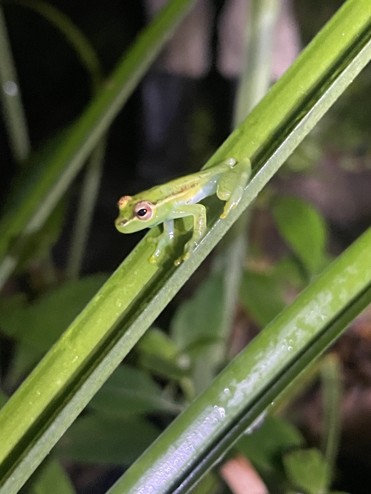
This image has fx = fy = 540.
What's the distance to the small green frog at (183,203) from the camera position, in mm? 88 millimetres.
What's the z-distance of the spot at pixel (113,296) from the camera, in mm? 67 millimetres.
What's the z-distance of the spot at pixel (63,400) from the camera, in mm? 66 millimetres.
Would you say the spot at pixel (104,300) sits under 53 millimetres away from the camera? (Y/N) N.
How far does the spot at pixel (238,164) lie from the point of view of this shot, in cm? 7.1 centimetres.
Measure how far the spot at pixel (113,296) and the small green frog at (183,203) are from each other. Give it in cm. 2.7 centimetres.
